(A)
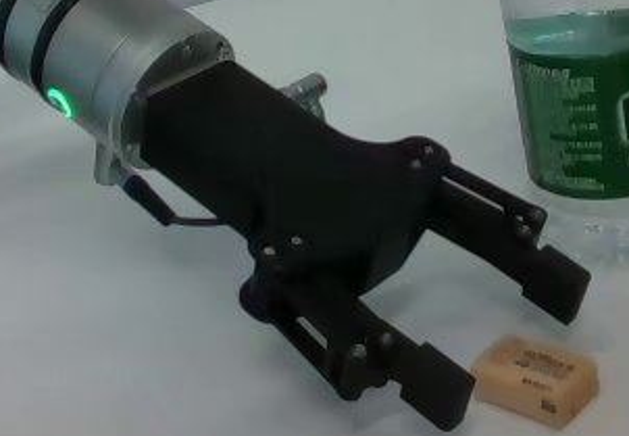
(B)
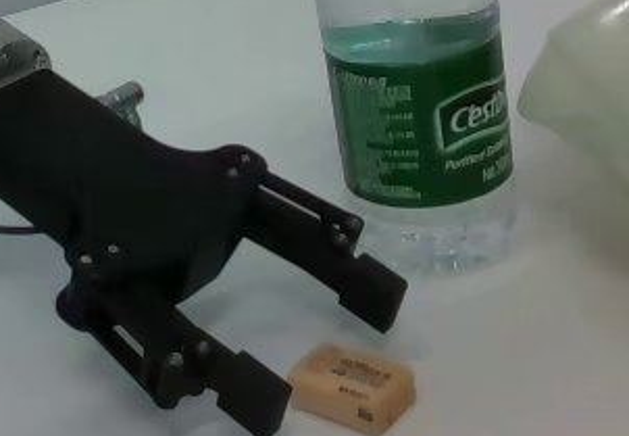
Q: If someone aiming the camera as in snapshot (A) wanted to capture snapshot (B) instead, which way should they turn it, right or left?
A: right
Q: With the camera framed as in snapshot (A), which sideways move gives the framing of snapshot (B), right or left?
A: right
